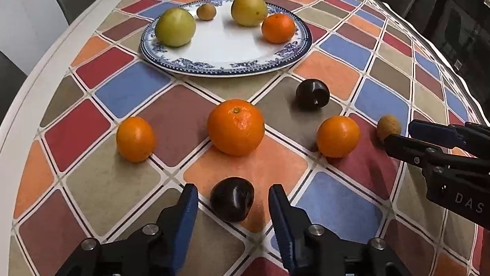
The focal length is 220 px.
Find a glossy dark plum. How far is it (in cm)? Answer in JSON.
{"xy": [231, 198], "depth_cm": 11.7}
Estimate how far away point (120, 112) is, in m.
0.183
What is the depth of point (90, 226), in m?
0.122
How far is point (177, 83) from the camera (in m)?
0.203
